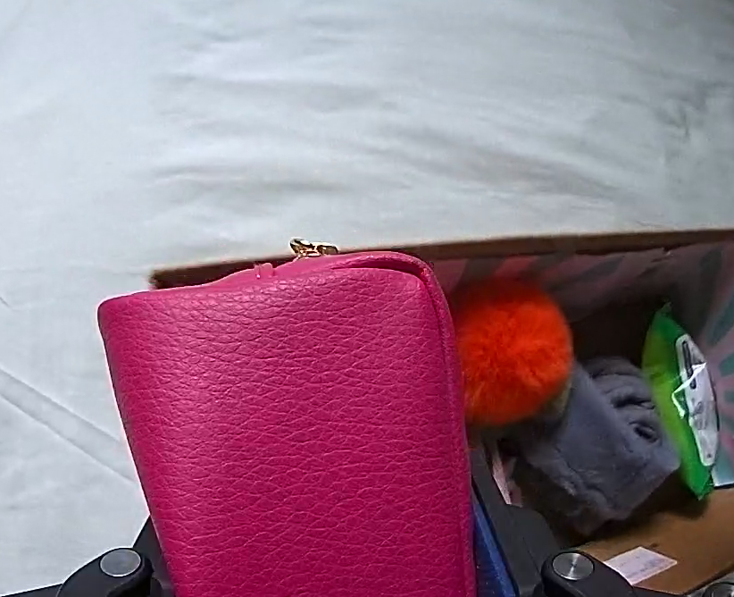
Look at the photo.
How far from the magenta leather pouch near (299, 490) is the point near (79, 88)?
roughly 36.6 cm

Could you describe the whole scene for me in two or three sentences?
A bright pink, leather-textured pouch with a gold-colored zipper pull fills much of the foreground, with dark gripper parts at the bottom edge. Behind it to the right is an open cardboard box holding a fluffy orange pompom, a folded grey cloth and a green plastic packet. Pale, wrinkled fabric covers the surface around the box.

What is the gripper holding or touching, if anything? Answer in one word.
Pouch

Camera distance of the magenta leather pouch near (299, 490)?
roughly 7.9 cm

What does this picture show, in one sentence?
A gripper has a pink pouch in front of an open cardboard box that contains an orange pompom, a grey cloth and a green packet, all on a pale fabric surface.

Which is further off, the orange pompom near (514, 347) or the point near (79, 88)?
the point near (79, 88)

